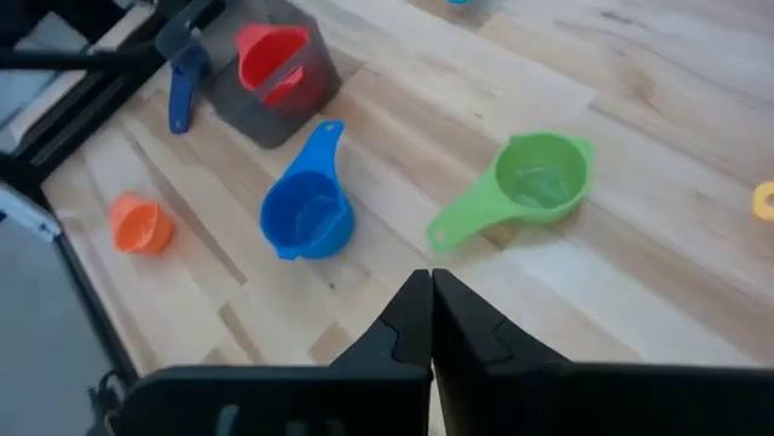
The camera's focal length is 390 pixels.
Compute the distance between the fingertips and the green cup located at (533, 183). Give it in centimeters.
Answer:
25.7 cm
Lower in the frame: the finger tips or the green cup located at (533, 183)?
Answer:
the finger tips
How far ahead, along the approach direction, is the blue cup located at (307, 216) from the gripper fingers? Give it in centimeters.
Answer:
27.4 cm
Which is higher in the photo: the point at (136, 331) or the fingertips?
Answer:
the fingertips
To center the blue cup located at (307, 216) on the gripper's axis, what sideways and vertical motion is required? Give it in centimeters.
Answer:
left: 9.6 cm / down: 8.2 cm
